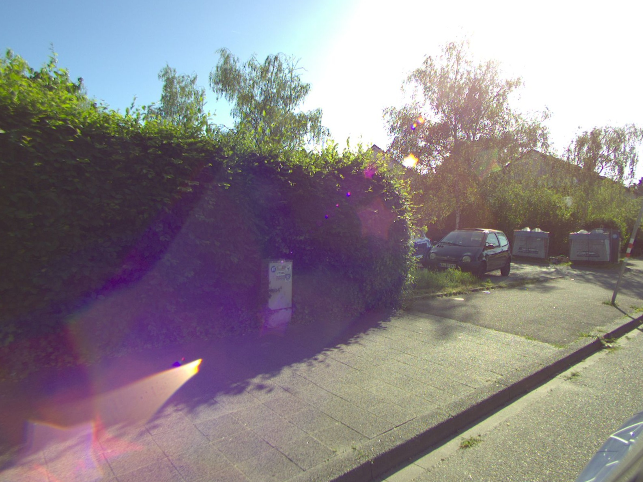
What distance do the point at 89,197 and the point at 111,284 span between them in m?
0.99

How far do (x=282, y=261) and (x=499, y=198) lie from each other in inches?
837

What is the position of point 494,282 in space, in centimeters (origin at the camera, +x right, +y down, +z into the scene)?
(438, 102, 1052)

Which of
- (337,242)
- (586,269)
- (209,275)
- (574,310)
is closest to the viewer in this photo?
(209,275)

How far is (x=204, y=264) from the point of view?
536 cm

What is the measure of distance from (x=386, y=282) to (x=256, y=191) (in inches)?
109

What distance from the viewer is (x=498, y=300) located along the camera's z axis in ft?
26.8

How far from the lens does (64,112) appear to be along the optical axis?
4.18m

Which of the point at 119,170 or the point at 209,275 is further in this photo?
the point at 209,275

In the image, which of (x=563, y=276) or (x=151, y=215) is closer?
(x=151, y=215)

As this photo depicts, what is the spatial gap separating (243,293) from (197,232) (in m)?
1.22

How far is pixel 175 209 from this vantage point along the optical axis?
463 cm

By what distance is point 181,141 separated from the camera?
4.62 m

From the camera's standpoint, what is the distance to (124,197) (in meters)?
4.21

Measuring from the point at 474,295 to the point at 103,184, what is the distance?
744 cm

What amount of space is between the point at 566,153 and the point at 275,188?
2393 cm

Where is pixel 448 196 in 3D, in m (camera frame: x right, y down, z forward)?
(7.52, -2.59, 24.41)

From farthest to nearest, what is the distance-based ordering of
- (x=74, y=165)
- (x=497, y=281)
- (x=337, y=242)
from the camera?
(x=497, y=281) > (x=337, y=242) > (x=74, y=165)

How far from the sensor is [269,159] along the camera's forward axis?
560 cm

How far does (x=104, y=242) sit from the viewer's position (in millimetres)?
4066

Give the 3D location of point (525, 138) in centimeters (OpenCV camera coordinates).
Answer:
(1112, -540, 2257)

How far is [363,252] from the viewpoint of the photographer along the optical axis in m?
6.62

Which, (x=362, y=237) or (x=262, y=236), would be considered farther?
(x=362, y=237)
